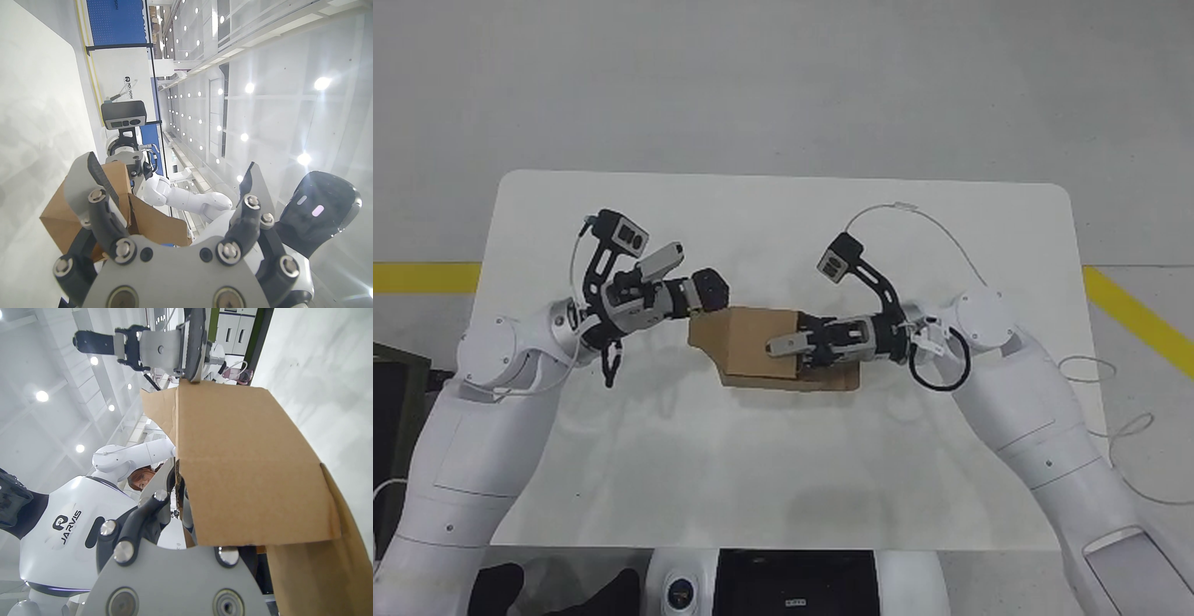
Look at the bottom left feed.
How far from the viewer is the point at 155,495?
0.267 feet

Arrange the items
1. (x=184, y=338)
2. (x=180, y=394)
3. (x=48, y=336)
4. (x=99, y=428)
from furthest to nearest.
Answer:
(x=99, y=428) > (x=48, y=336) > (x=184, y=338) > (x=180, y=394)

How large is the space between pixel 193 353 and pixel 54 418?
4811 mm

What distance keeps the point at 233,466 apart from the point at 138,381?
6.822 m

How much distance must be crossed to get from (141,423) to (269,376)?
5911 millimetres

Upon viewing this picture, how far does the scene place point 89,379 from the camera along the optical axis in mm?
3969

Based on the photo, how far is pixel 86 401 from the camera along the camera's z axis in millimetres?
3969

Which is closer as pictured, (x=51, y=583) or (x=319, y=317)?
(x=319, y=317)

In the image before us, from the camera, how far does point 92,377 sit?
4.064 meters

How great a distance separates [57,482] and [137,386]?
4.541m

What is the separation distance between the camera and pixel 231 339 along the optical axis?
1141mm

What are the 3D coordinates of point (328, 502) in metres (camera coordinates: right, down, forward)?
(0.070, 0.024, 0.061)

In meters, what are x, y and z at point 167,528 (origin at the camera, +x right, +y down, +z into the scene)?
(-0.052, 0.228, 0.407)

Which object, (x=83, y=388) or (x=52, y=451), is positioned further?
(x=83, y=388)

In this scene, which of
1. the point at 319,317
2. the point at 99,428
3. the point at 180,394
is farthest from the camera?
the point at 99,428

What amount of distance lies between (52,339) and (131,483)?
4.457 metres

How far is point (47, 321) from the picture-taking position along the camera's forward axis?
264.6 centimetres

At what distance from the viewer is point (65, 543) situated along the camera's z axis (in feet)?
0.873

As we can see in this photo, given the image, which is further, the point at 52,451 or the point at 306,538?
the point at 52,451

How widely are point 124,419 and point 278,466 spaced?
5.981 metres

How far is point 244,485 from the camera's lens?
2.49 inches

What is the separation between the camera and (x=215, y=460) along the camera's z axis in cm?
6.9

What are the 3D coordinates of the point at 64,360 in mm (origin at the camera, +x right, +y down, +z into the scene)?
(-3044, -2321, 3242)
